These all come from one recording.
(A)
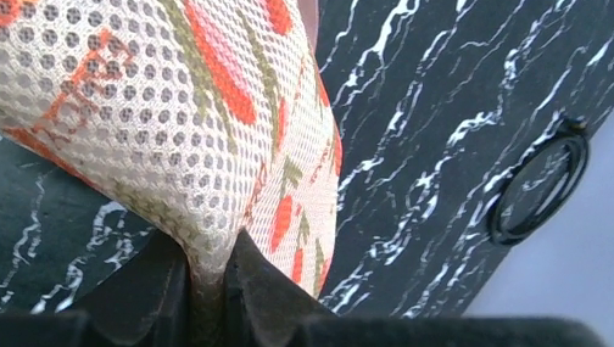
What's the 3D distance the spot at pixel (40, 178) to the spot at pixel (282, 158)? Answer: Somewhere around 6 inches.
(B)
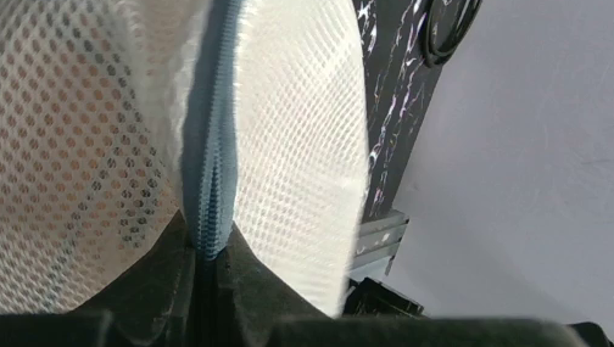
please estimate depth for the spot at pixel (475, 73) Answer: I'd estimate 28 inches.
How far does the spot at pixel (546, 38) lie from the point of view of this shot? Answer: Approximately 27 inches.
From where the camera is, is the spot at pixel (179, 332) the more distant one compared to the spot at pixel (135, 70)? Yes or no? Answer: No
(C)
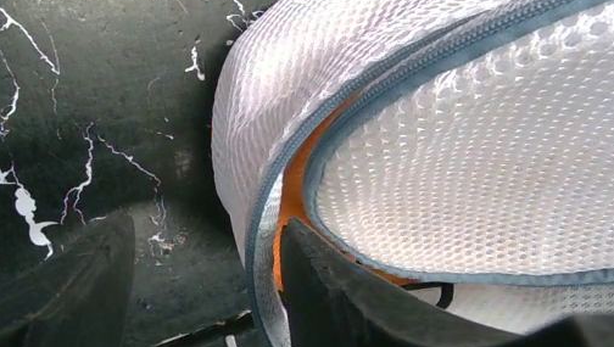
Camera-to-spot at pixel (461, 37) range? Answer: It's about 5 inches away.
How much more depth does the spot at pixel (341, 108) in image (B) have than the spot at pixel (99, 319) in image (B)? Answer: Roughly 8 inches.
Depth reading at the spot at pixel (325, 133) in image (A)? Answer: That's 9 inches.
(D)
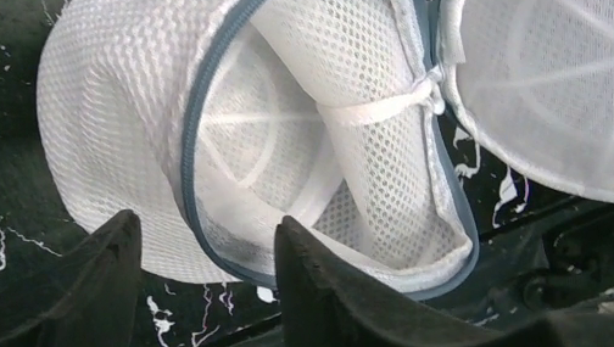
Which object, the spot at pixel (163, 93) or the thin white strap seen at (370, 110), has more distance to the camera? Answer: The more distant is the thin white strap seen at (370, 110).
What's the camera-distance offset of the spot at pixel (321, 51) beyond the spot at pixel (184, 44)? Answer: 2 inches more distance.
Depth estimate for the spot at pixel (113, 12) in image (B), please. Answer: Depth: 5 inches.
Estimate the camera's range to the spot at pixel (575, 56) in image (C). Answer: That's 5 inches.
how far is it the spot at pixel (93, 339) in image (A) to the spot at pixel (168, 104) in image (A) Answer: Close to 3 inches.
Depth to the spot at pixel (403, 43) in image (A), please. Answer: Roughly 15 inches.
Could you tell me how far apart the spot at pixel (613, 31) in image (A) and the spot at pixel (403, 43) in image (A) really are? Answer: roughly 12 inches
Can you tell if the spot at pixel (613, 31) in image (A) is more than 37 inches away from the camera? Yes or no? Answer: No
